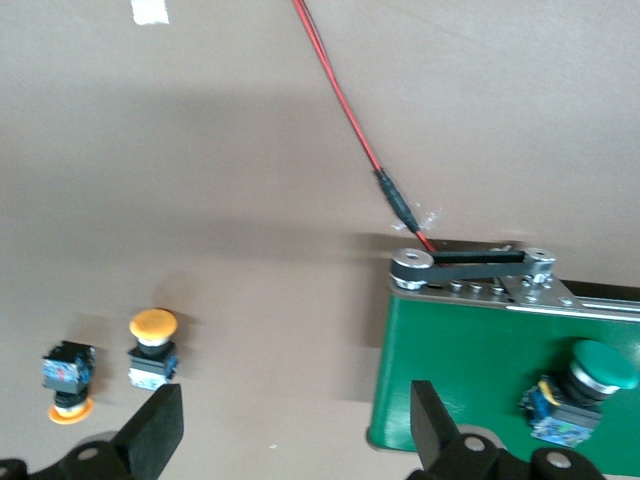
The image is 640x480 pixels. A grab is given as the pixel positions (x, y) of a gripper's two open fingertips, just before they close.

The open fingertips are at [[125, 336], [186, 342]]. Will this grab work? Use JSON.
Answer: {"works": true}

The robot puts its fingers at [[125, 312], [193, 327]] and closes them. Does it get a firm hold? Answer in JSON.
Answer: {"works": true}

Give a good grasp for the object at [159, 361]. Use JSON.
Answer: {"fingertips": [[128, 338], [186, 351]]}

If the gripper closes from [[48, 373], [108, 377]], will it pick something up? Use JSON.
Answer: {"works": true}

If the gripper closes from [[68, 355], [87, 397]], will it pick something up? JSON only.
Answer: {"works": false, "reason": "too_narrow"}

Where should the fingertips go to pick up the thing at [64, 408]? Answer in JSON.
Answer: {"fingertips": [[42, 375], [115, 381]]}

